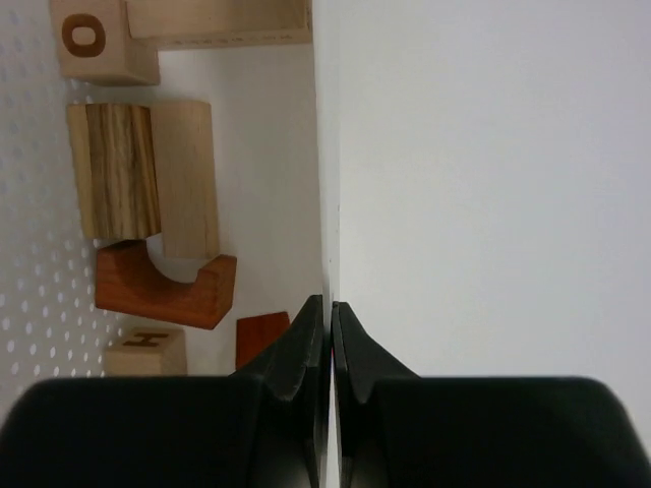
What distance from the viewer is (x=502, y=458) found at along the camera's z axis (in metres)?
0.03

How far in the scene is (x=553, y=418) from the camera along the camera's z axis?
3.2cm

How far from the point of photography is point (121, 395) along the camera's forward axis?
0.03 m

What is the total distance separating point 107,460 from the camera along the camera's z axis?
29 mm

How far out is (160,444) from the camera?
0.03 m

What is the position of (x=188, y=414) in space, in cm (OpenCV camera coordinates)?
(-1.1, 1.3, 3.1)

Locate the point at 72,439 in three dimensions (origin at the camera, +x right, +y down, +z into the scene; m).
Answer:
(-0.020, 0.014, 0.030)

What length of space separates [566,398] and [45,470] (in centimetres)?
4.1

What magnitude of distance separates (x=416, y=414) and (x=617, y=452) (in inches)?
0.61

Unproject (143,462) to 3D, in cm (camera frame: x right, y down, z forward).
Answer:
(-1.4, 1.6, 2.9)

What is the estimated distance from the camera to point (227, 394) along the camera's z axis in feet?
0.11

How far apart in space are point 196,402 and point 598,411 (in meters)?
0.03

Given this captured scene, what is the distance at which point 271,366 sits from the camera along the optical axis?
0.08m

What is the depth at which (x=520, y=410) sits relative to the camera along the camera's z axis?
0.03 metres

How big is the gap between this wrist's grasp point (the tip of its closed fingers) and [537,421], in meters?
0.12

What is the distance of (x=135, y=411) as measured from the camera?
0.103 feet
